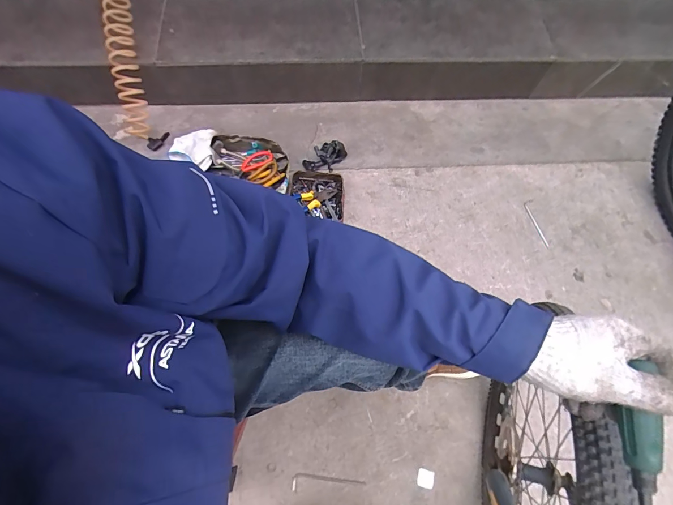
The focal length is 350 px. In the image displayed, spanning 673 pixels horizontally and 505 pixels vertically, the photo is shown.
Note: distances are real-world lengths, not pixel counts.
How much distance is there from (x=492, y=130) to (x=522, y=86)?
0.179 m

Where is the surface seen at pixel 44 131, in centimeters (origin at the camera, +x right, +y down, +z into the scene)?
(-15.3, -6.3, 18.4)

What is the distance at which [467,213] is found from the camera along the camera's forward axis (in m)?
1.014

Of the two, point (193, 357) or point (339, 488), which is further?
point (339, 488)

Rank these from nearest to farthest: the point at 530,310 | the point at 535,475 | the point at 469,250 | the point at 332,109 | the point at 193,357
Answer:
1. the point at 193,357
2. the point at 530,310
3. the point at 535,475
4. the point at 469,250
5. the point at 332,109

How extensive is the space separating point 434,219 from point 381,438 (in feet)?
1.944

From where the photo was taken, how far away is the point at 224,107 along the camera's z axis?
115.9cm

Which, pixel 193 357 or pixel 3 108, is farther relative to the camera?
pixel 193 357

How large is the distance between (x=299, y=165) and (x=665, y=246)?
1070mm

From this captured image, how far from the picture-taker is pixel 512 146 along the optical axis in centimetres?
106.0

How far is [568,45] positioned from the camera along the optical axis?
1.010 meters

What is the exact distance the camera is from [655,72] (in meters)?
1.041

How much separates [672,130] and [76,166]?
1293mm

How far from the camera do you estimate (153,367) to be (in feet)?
0.830

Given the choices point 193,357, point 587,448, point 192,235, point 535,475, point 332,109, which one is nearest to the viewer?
point 192,235

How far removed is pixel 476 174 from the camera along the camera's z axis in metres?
1.048

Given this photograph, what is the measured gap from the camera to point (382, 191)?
103.6 centimetres

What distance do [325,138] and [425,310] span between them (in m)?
0.926

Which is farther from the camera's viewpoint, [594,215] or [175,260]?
[594,215]

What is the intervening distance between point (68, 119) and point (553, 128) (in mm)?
1258

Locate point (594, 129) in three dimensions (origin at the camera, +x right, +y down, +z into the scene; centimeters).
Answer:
(81.0, -38.6, 110.2)

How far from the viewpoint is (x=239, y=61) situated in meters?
1.029

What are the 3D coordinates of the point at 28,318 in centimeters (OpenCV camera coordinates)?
(-14.9, 3.2, 16.9)
